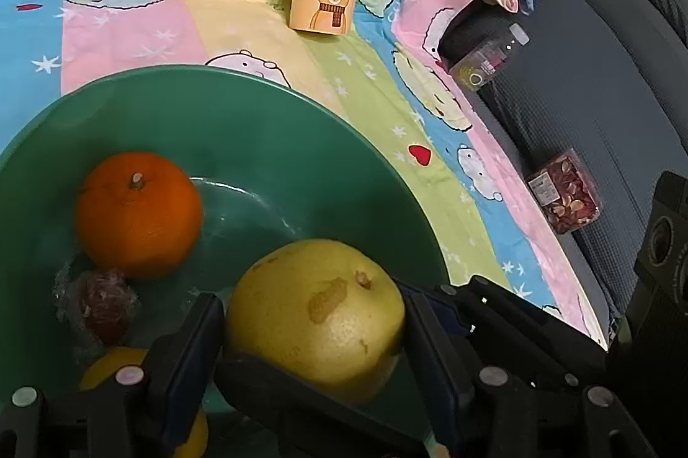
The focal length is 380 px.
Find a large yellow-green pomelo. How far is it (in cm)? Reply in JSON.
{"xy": [316, 309], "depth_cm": 9.5}
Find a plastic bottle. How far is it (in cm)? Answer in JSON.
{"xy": [489, 59], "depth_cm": 58.9}
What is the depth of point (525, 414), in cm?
6.0
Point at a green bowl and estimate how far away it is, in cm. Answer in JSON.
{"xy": [23, 171], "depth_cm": 11.3}
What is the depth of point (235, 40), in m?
0.320
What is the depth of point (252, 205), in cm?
22.7
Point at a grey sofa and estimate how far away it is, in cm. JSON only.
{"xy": [624, 79], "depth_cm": 55.1}
